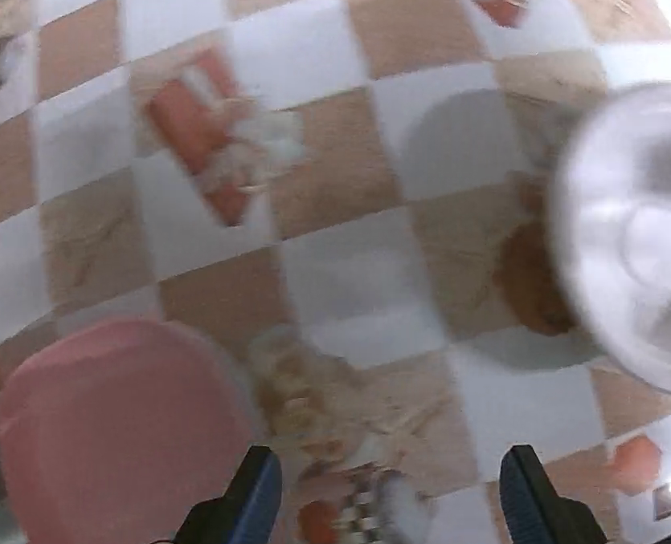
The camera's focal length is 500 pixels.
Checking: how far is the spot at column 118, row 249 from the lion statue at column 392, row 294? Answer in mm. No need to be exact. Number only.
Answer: no lion statue in view
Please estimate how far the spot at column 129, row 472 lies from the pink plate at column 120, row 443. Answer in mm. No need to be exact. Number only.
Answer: 14
